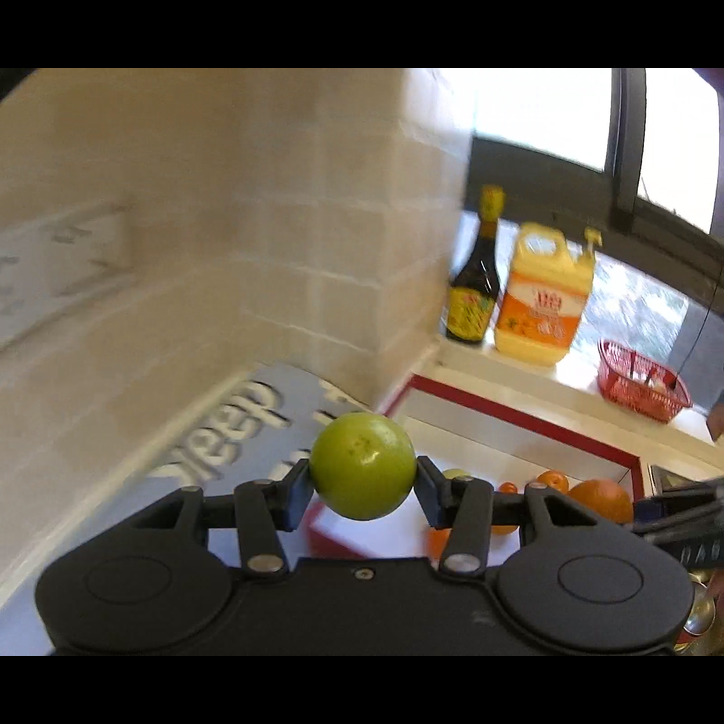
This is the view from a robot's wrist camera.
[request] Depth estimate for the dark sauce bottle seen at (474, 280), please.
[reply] 52 cm.
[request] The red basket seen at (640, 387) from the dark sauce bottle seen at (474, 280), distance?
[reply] 34 cm.
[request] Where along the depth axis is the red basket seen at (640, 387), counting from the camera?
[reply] 41 cm.
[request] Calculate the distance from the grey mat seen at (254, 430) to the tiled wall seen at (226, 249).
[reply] 22 cm.
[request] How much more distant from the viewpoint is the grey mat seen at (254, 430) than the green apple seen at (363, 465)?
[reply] 26 cm.
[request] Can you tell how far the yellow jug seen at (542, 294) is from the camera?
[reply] 47 cm.
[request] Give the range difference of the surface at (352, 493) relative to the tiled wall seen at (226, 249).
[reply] -25 cm.
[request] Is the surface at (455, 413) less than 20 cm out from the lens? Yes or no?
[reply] No.
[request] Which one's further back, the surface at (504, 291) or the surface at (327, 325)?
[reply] The surface at (504, 291).
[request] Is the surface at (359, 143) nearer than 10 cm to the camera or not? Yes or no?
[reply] No.
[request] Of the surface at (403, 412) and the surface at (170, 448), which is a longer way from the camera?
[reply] The surface at (403, 412).
